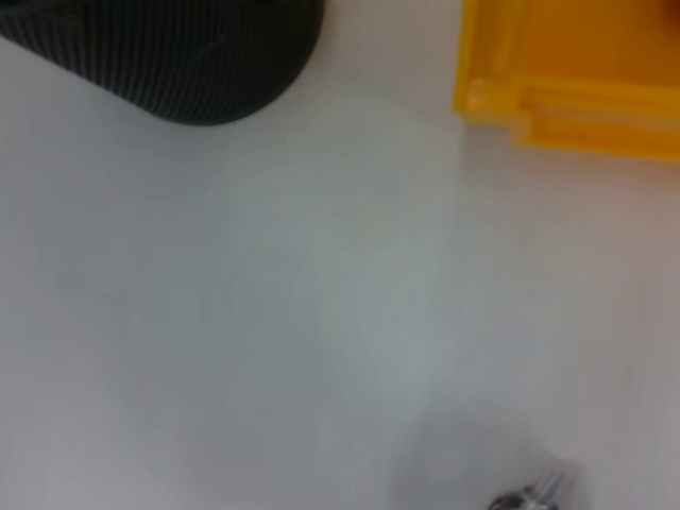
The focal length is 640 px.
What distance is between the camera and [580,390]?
19.4cm

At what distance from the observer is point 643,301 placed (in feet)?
0.631

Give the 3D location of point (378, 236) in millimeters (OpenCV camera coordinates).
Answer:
(10, -6, 204)

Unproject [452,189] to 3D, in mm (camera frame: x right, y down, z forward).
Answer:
(33, -21, 201)

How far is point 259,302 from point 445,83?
91 mm

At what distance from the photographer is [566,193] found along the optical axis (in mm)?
196

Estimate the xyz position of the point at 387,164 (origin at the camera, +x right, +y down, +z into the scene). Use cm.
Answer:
(1.3, -2.9, 20.5)

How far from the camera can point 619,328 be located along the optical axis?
19.3 cm

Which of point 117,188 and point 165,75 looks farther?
point 117,188

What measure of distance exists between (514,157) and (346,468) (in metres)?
0.110

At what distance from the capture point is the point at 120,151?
218 millimetres

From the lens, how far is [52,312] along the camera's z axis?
22.0 cm

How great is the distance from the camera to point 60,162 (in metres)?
0.221

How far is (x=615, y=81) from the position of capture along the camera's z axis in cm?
19.5

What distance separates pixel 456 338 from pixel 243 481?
83mm

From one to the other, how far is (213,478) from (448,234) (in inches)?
4.32

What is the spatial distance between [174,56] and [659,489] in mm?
180

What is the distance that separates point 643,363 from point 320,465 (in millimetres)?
103

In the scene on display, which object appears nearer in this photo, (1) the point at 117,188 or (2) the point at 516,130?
(2) the point at 516,130

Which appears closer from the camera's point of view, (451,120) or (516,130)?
(516,130)

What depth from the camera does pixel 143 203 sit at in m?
0.216
